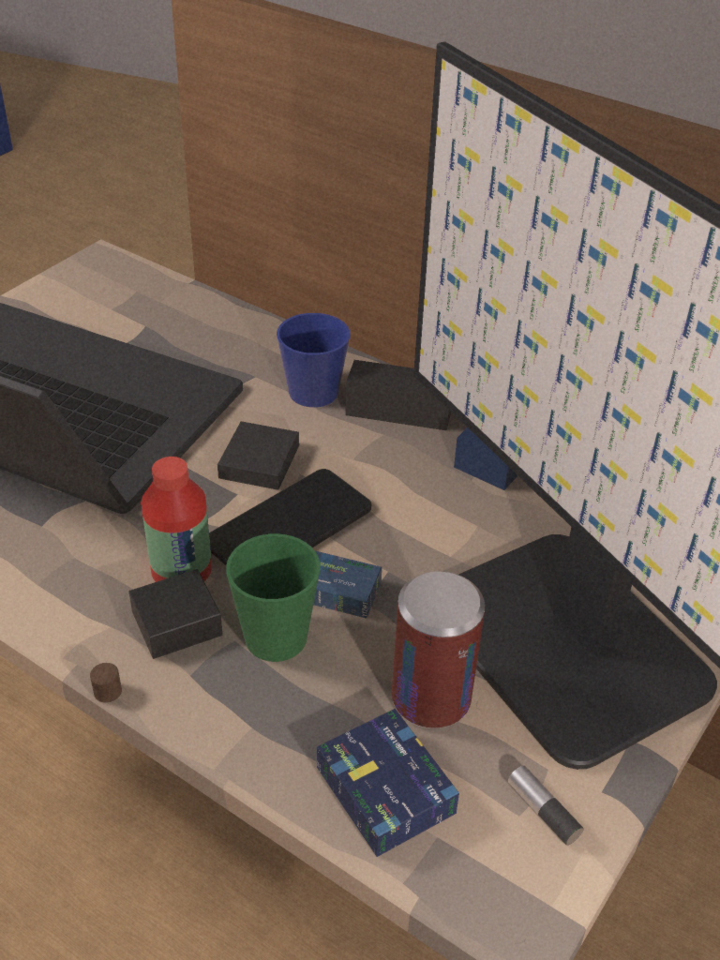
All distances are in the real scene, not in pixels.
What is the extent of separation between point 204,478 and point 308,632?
228 mm

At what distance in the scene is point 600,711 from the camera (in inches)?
36.07

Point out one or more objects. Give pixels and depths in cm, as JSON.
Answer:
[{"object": "phone", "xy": [295, 514], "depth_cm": 108.2}, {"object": "box", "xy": [386, 781], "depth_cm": 83.9}]

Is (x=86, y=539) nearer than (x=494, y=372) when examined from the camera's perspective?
No

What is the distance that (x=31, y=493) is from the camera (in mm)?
1107

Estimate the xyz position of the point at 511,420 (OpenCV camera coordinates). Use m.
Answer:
(0.125, -0.049, 0.928)

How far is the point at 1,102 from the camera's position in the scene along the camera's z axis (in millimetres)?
2932

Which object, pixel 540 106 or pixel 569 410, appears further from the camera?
pixel 569 410

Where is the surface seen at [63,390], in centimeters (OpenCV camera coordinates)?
(-31.9, -9.6, 121.0)

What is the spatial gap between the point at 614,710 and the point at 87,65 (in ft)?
10.201

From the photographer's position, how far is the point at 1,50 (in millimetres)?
3533

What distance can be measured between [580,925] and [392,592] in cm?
33.7

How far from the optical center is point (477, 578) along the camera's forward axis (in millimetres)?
1022

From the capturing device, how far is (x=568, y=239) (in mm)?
786

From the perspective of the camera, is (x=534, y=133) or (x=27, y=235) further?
(x=27, y=235)

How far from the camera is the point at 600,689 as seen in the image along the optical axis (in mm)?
932

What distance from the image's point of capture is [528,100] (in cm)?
77.4

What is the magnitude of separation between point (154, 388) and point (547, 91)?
20.59 inches
